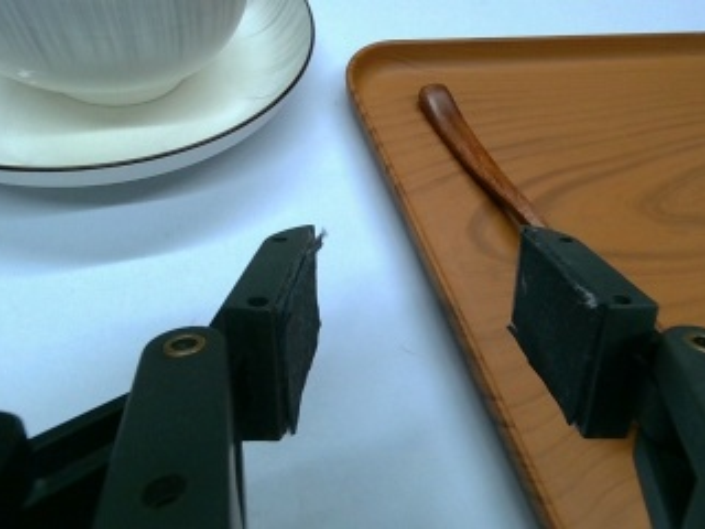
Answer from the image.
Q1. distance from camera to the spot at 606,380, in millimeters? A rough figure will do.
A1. 75

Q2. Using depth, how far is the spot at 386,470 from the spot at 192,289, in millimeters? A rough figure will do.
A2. 82

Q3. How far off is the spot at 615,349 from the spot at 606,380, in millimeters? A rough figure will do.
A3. 6

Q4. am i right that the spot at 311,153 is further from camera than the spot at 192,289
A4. Yes.

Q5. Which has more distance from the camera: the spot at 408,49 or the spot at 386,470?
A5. spot at 408,49

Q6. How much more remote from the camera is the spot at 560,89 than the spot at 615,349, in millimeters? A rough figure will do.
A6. 179

